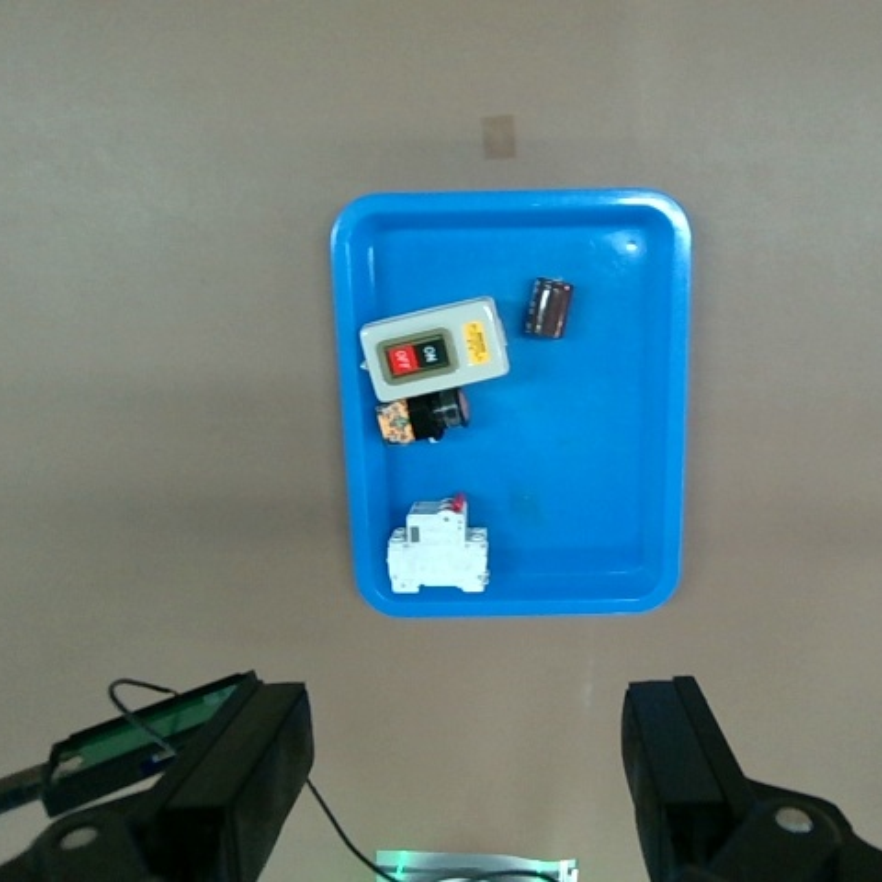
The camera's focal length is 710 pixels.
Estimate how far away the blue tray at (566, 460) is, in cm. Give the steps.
True size ≈ 33.1 cm
Opposite edges: (509, 191), (517, 614)
Apparent size = √((517 - 509)² + (614 - 191)²) = 423 px
Distance = focal length · true size / apparent size = 710 · 33.1 / 423 = 55.6 cm
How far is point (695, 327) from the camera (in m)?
0.560
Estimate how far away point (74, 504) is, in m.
0.596
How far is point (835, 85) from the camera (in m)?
0.517
